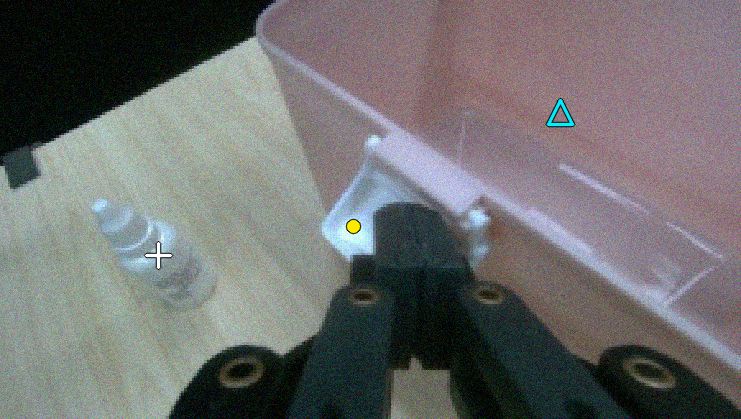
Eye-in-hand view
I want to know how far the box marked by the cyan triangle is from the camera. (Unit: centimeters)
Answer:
25.4 cm.
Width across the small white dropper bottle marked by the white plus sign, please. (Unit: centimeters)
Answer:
3.0 cm.
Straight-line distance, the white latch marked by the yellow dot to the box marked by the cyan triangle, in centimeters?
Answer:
21.0 cm.
